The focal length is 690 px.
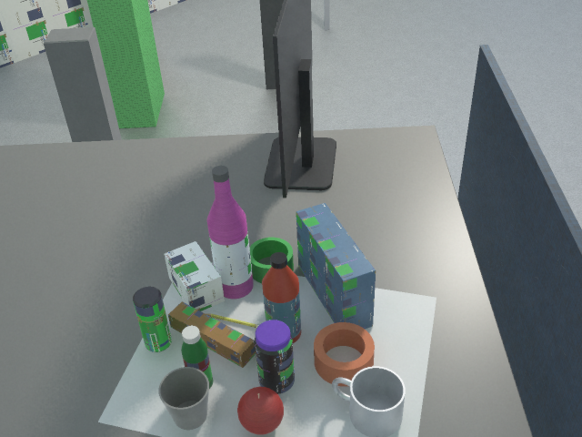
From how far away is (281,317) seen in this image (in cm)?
127.0

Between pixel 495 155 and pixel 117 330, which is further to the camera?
pixel 495 155

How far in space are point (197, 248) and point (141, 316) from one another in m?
0.228

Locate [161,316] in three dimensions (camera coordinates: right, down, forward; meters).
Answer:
(-0.240, 0.181, 1.269)

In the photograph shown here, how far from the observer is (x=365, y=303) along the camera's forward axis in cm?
129.8

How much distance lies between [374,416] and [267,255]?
489mm

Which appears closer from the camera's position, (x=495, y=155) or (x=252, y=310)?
(x=252, y=310)

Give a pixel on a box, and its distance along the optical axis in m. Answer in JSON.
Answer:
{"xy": [214, 334], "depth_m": 1.300}

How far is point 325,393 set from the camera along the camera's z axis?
48.68 inches

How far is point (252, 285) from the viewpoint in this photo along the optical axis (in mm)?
1437

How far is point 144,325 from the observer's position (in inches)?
49.99

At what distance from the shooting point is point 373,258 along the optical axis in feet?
4.916

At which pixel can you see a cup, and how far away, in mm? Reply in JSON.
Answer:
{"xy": [185, 394], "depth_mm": 1221}

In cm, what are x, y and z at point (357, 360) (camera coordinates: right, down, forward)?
(11.8, 25.1, 123.1)

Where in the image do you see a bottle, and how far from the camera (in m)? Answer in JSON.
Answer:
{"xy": [229, 238], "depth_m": 1.314}

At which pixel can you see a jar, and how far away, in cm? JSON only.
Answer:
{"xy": [275, 356], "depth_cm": 116.4}

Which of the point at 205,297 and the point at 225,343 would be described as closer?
the point at 225,343

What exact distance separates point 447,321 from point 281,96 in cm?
54.1

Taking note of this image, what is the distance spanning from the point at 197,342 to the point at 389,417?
342 millimetres

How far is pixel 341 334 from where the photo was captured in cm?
129.6

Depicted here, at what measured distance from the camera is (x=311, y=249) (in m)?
1.364
